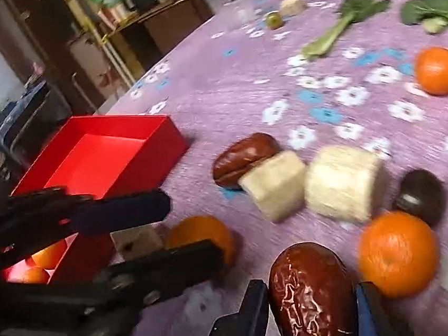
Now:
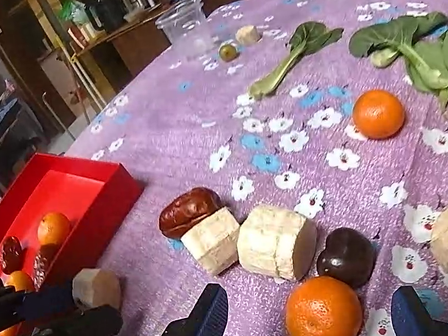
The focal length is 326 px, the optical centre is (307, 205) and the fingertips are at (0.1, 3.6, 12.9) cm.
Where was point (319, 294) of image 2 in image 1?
[396, 230]
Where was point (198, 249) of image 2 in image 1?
[260, 190]
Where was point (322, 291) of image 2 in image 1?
[399, 227]
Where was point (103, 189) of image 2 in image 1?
[149, 140]
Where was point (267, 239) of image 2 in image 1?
[342, 175]
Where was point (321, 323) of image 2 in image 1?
[399, 259]
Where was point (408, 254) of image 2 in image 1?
out of view
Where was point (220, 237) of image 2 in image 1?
[285, 178]
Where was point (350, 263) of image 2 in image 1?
[426, 202]
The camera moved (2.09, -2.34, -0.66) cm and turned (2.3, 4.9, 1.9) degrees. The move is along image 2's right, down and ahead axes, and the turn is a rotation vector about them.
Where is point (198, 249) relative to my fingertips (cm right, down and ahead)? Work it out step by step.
In image 1: (260, 190)
Lens distortion: small
Corrected for the turn = (260, 190) rotated by (-2.3, -4.9, -1.9) degrees = (231, 205)
Disparity in y = 205 - 249 = -44 px
Pixels from centre = 205 - 205 = 0 px
Depth = (focal length · move down - pixels from centre · move ahead) / disparity = (326 · (-2.34) - 0 · (-0.66)) / (-44) = (-762.84 - 0) / (-44) = -762.84 / (-44) = 17.3 cm
Right of the camera ≈ -6.0 cm
Down from the camera ≈ 2.4 cm
Offset = (right, down, depth) - fingertips = (-6.0, 2.4, 17.3) - (0.1, 3.6, 12.9) = (-6.1, -1.2, 4.4) cm
If I closed now, would that point be between the fingertips? no
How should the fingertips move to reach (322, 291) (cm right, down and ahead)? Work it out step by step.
In image 1: (399, 227)
Lens distortion: small
Corrected for the turn = (399, 227) rotated by (-2.3, -4.9, -1.9) degrees = (371, 237)
Disparity in y = 237 - 291 = -54 px
Pixels from centre = 237 - 205 = 32 px
Depth = (focal length · move down - pixels from centre · move ahead) / disparity = (326 · (-2.34) - 32 · (-0.66)) / (-54) = (-762.84 - (-21.12)) / (-54) = -741.72 / (-54) = 13.7 cm
Right of the camera = (x - centre x) · depth / focal length = (322 - 307) · 13.7 / 326 = 0.6 cm
Down from the camera = (y - centre y) · depth / focal length = (291 - 205) · 13.7 / 326 = 3.6 cm
Offset = (right, down, depth) - fingertips = (0.6, 3.6, 13.7) - (0.1, 3.6, 12.9) = (0.5, 0.0, 0.8) cm
If I closed now, would that point be between the fingertips? maybe
